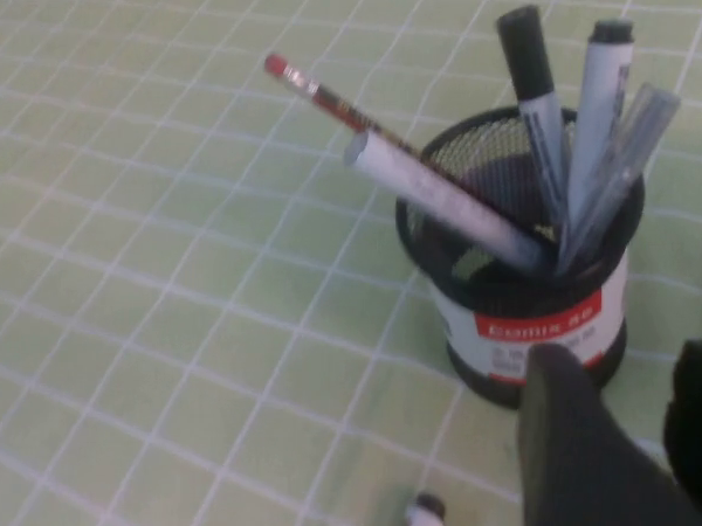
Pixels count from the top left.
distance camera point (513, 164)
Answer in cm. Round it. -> 29 centimetres.
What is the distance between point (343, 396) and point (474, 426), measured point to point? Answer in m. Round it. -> 0.07 metres.
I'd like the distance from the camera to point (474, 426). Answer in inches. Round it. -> 13 inches.
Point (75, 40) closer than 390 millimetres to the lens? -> No.
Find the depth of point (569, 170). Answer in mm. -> 278 millimetres.
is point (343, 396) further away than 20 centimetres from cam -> Yes.
